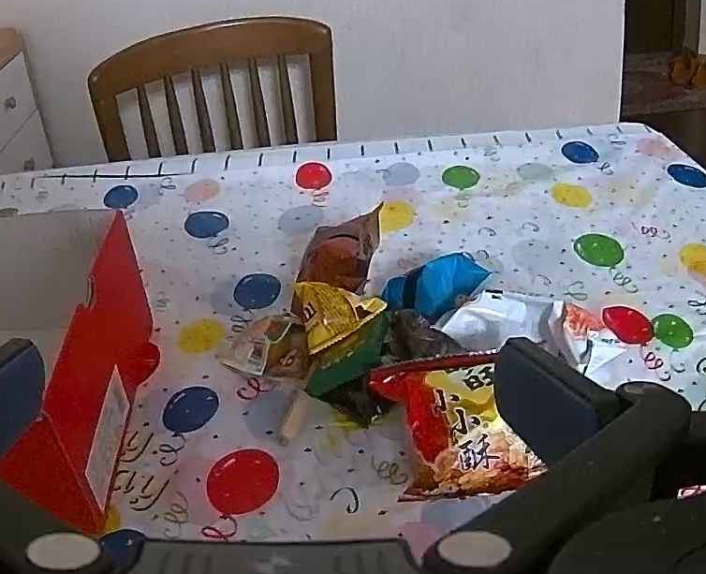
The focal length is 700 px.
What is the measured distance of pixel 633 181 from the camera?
2.161 feet

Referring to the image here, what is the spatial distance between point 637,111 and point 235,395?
2.505 metres

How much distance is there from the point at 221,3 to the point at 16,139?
47.6 cm

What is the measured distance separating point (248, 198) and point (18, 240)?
258mm

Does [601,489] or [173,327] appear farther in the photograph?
[173,327]

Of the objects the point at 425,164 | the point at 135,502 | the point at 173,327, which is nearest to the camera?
the point at 135,502

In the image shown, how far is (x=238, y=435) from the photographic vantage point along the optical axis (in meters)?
0.436

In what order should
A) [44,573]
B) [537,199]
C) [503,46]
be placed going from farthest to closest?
[503,46] > [537,199] > [44,573]

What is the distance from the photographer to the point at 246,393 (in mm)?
468

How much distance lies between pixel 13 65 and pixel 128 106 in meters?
0.277

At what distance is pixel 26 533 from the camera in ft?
0.196

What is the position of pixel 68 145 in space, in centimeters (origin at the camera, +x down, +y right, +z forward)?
(-29.2, -60.4, 138.6)

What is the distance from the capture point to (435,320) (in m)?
0.483

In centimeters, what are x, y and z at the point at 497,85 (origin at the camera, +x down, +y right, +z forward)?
(-40.8, 30.7, 139.5)

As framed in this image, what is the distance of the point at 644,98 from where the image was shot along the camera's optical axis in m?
2.621

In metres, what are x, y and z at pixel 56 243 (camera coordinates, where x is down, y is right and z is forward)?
(-0.028, -0.217, 0.485)

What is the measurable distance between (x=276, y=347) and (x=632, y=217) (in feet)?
1.152

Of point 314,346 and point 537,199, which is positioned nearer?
point 314,346

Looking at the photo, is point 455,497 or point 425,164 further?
point 425,164

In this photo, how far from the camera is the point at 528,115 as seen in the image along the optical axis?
143.9 cm

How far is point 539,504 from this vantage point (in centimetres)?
7.0

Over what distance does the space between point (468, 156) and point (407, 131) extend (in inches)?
29.01

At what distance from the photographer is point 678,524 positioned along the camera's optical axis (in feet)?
0.204
